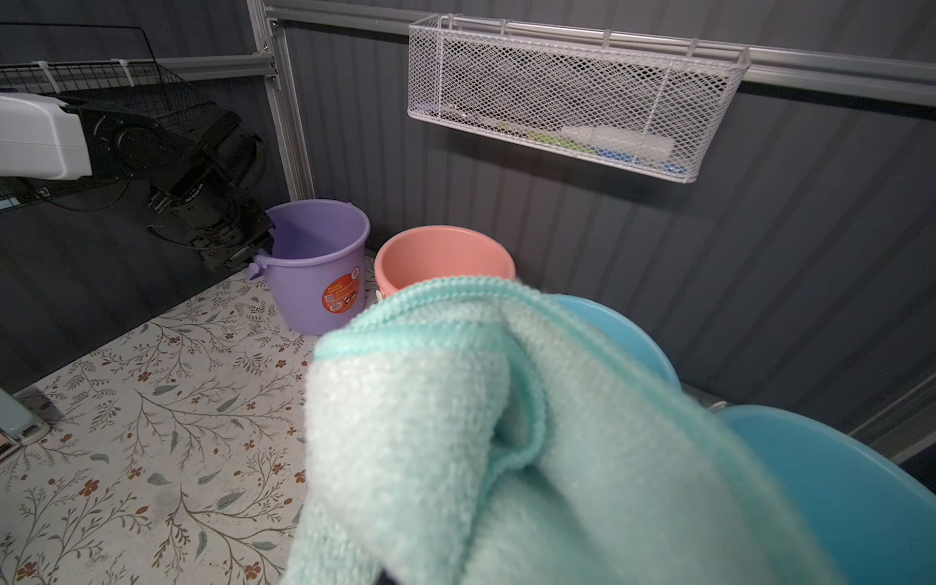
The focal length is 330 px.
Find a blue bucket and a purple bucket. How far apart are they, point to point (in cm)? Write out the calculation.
Blue bucket: pixel (833, 498), depth ≈ 33.6 cm
Purple bucket: pixel (313, 269), depth ≈ 51.1 cm
Offset in the image plane ≈ 65.0 cm
Depth offset = 51.1 − 33.6 = 17.5 cm
Straight-line distance = √(offset in the image plane² + depth offset²) = √(65.0² + 17.5²) = 67.3 cm
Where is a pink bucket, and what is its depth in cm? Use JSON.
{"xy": [427, 252], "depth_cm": 61.6}
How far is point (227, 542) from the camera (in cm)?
38.1
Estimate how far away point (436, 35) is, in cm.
46.2
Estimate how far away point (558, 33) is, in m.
0.455
